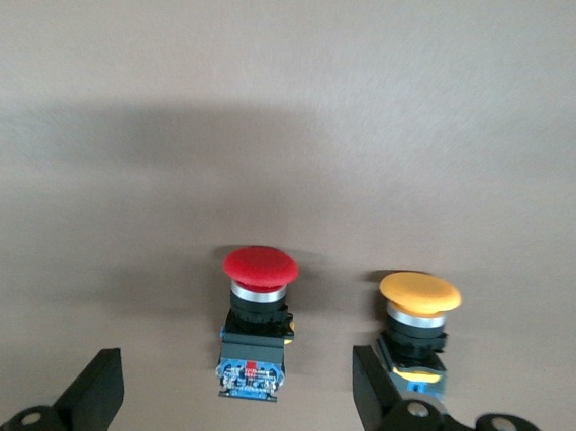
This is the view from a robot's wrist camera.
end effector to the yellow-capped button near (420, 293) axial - 3.2 centimeters
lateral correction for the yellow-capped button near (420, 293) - right
